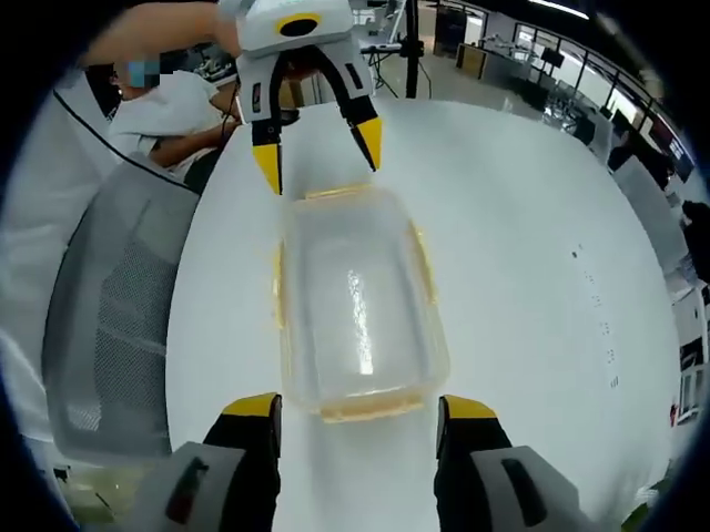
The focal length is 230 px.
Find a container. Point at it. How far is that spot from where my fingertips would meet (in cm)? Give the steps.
Where the fingertips would meet: at (375, 380), depth ~ 12.8 cm
Container: at (363, 346), depth ~ 21.4 cm
Forward = object depth - fingertip depth = 21.4 - 12.8 = 8.6 cm
Right of the fingertips ~ -0.4 cm
Down from the fingertips ~ 0.2 cm
Straight-line distance = sqrt(forward**2 + right**2 + down**2) = sqrt(8.6**2 + (-0.4)**2 + 0.2**2) = 8.6 cm
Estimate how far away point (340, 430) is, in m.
0.182
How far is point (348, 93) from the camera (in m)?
0.140
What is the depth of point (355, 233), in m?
0.267
